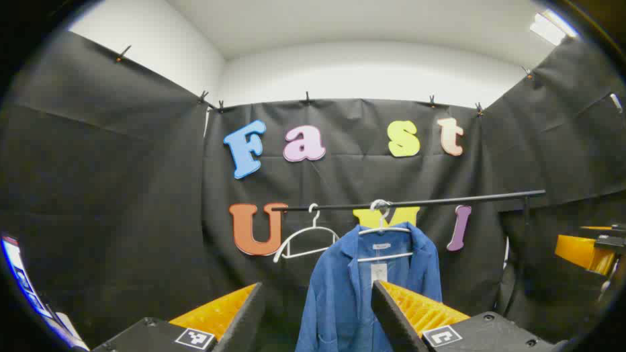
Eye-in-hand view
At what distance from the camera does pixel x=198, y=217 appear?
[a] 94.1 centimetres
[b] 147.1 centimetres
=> a
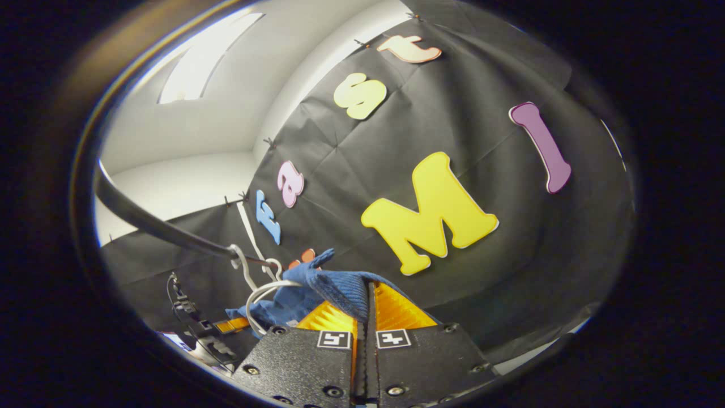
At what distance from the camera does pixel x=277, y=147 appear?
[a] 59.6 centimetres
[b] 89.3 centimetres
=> b
